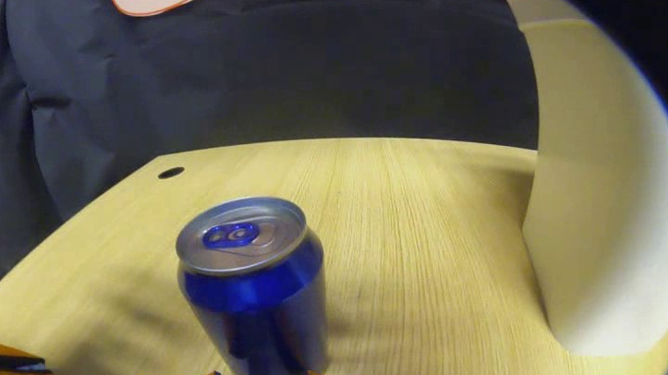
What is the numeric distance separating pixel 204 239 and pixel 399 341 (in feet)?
0.48

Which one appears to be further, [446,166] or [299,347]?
[446,166]

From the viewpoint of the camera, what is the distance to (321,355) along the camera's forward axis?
5.33 inches

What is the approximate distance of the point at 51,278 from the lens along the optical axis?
0.729 feet

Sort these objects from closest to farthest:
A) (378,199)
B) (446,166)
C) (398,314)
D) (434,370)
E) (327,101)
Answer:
(434,370) → (398,314) → (378,199) → (446,166) → (327,101)

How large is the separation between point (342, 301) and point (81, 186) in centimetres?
67.3

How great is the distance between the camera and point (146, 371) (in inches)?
5.26

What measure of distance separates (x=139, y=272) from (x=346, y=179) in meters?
0.29

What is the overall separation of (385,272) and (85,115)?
0.71m

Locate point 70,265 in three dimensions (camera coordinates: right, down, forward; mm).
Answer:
(-325, 93, 249)

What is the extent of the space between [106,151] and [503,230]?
2.543 ft

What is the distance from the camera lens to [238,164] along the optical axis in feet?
1.68

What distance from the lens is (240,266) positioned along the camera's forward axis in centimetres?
9.4

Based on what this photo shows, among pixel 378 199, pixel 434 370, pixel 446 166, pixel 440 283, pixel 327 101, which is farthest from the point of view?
pixel 327 101

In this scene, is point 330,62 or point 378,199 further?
point 330,62

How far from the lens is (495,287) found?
21.1 centimetres

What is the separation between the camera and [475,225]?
29.5cm

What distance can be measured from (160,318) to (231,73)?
0.52m

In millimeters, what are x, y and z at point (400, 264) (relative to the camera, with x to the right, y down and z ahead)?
(60, 71, 244)

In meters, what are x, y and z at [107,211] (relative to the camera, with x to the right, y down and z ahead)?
(-0.373, 0.025, 0.389)

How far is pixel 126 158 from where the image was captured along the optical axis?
23.26 inches

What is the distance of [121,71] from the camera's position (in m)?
0.51

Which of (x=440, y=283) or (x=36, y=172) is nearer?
(x=440, y=283)
